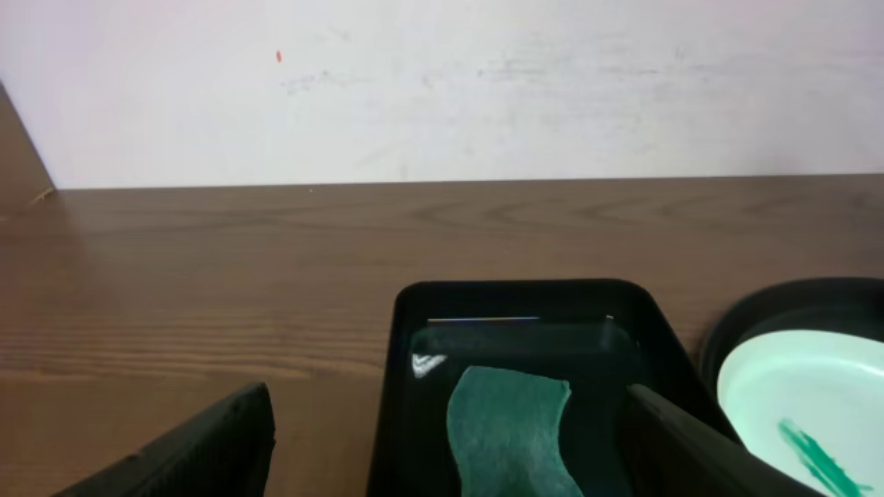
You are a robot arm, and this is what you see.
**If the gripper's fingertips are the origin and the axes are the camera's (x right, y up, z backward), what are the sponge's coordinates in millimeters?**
(36, -64, -150)

